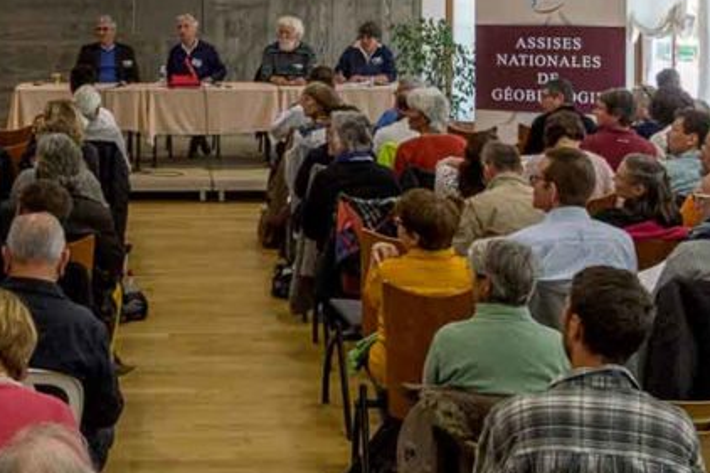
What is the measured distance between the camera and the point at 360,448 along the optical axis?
644 cm

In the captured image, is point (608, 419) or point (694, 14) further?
point (694, 14)

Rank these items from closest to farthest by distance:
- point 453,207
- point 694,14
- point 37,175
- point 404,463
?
point 404,463
point 453,207
point 37,175
point 694,14

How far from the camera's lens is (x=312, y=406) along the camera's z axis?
7.84 m

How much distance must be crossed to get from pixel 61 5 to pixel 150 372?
11.6 meters

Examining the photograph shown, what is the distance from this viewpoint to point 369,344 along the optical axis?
6.14 meters

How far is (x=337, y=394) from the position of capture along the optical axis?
8.07 m

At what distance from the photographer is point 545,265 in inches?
233

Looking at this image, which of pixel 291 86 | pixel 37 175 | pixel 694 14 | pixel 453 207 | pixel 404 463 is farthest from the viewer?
pixel 694 14

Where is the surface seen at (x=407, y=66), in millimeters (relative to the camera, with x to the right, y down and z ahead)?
(542, -1744, 18550)

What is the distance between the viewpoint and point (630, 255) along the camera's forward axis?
19.8 ft

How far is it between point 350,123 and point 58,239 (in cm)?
362

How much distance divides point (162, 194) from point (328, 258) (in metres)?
7.25

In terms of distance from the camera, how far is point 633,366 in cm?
545

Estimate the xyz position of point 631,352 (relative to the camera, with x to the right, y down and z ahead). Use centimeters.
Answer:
(57, 24, 376)

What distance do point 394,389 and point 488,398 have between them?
1097 millimetres

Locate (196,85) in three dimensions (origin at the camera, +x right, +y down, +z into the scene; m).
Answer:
(-1.35, -1.29, 15.29)

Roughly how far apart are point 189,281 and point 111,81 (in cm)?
504

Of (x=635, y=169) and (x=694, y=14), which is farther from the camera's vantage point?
(x=694, y=14)

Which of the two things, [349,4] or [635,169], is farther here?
[349,4]

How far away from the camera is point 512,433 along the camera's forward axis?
3665mm

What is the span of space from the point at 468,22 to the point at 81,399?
16.0 meters

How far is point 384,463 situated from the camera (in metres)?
6.35
